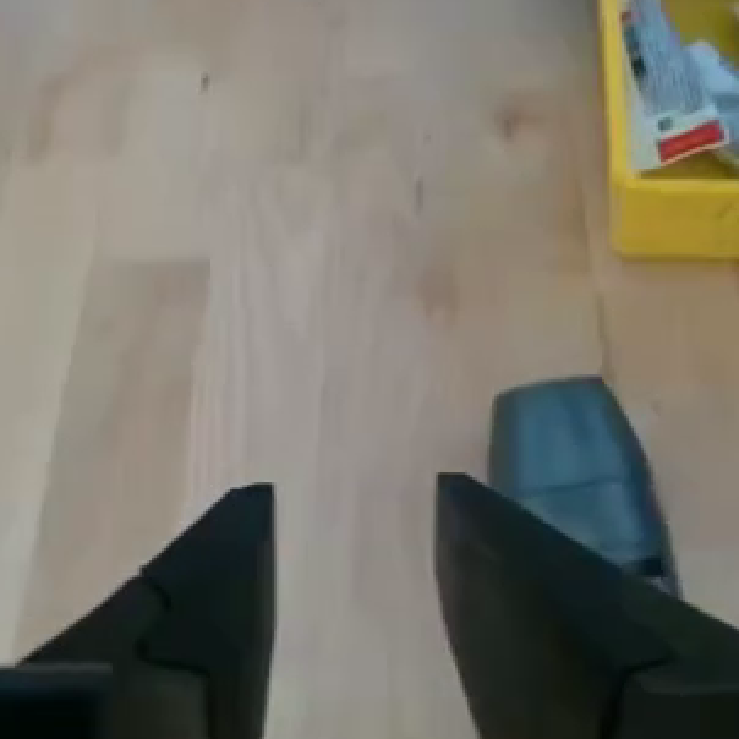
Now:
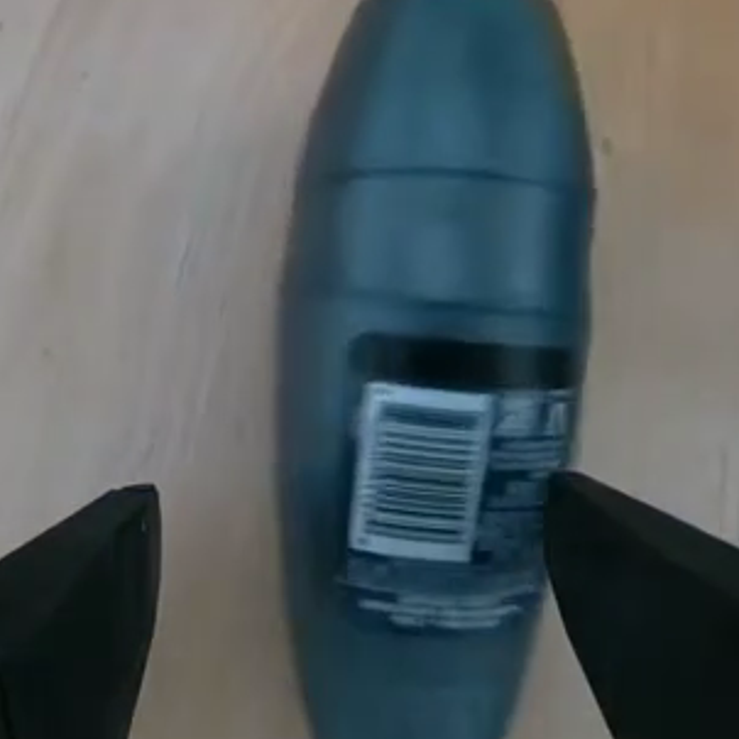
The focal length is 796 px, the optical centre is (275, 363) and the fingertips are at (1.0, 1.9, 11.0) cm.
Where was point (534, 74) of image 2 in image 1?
[600, 417]
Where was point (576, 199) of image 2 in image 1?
[638, 476]
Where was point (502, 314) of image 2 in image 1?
[615, 548]
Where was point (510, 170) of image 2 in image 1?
[601, 477]
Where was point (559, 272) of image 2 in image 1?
[641, 521]
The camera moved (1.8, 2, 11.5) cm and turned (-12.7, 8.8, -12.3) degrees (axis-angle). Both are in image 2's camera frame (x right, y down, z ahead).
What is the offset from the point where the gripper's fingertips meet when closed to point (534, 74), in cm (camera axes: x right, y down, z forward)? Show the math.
In image 1: (600, 417)
Lens distortion: small
With the camera's turn undone = (600, 417) rotated by (12.7, -8.8, 12.3) degrees = (466, 295)
Parallax in y = 295 - 74 = 221 px
Pixels from centre = 295 - 363 = -68 px
Depth = (focal length * move down - pixels from centre * move ahead) / parallax = (796 * 2 - (-68) * 11.5) / 221 = (1592 - (-782)) / 221 = 2374 / 221 = 10.7 cm
Right of the camera = (x - centre x) * depth / focal length = (534 - 275) * 10.7 / 796 = 3.5 cm
Down from the camera = (y - centre y) * depth / focal length = (74 - 363) * 10.7 / 796 = -3.9 cm
From the fingertips = (right, down, depth) - fingertips = (3.5, -3.9, 10.7) - (1.0, 1.9, 11.0) = (2.5, -5.8, -0.3) cm
Is that point where the fingertips would close? no
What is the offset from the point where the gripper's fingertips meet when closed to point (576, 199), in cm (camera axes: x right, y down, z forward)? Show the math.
In image 1: (638, 476)
Lens distortion: small
With the camera's turn undone = (638, 476) rotated by (12.7, -8.8, 12.3) degrees = (484, 356)
Parallax in y = 356 - 199 = 157 px
Pixels from centre = 356 - 363 = -7 px
Depth = (focal length * move down - pixels from centre * move ahead) / parallax = (796 * 2 - (-7) * 11.5) / 157 = (1592 - (-80.5)) / 157 = 1672.5 / 157 = 10.7 cm
Right of the camera = (x - centre x) * depth / focal length = (576 - 275) * 10.7 / 796 = 4.0 cm
Down from the camera = (y - centre y) * depth / focal length = (199 - 363) * 10.7 / 796 = -2.2 cm
From the fingertips = (right, down, depth) - fingertips = (4.0, -2.2, 10.7) - (1.0, 1.9, 11.0) = (3.0, -4.1, -0.3) cm
Is that point where the fingertips would close? no
